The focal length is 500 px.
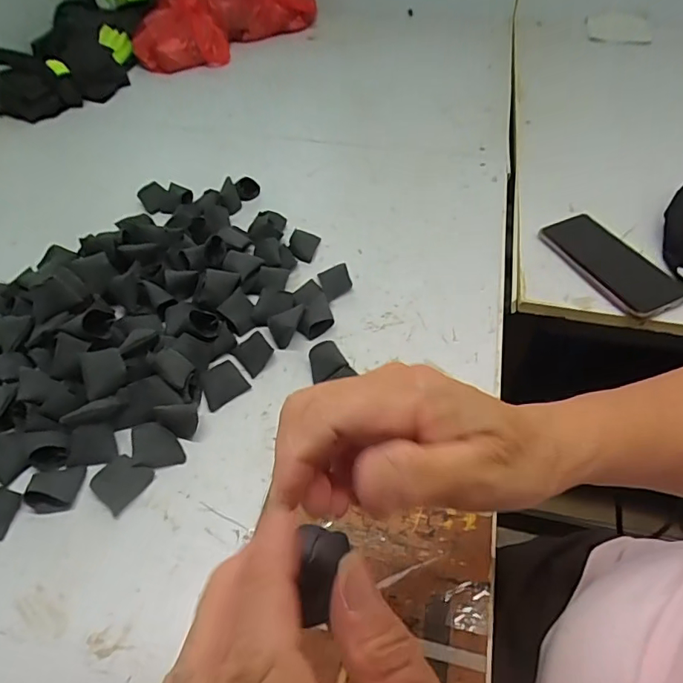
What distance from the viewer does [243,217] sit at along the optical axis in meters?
0.659

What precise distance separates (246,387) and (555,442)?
1.092 feet

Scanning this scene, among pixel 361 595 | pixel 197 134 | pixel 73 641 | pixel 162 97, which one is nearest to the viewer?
pixel 361 595

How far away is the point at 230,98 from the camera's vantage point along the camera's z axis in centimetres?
83.1

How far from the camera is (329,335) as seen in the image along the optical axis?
52.0cm

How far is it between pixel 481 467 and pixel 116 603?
32.6cm

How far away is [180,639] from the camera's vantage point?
34.8cm

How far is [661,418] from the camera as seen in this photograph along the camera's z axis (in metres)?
0.239

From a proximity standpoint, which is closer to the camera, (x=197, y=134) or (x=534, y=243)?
(x=534, y=243)

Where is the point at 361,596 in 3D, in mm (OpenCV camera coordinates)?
(6, 72, 139)

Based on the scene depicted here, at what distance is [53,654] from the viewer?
1.133ft

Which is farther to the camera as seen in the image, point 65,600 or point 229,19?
point 229,19

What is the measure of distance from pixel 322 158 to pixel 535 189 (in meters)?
0.304

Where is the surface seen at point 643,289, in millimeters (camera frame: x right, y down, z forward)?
(332, -57, 545)

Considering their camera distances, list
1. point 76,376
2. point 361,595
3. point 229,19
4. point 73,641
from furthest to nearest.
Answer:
1. point 229,19
2. point 76,376
3. point 73,641
4. point 361,595

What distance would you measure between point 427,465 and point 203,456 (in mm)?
321

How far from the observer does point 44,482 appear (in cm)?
42.4

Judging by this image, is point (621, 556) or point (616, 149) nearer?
point (621, 556)

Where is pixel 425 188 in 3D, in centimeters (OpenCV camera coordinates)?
(11.6, -21.2, 68.6)

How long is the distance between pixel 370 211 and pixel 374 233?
41 millimetres

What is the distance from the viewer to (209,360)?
49.1cm

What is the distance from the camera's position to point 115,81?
2.933 feet

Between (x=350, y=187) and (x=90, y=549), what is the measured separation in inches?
19.93
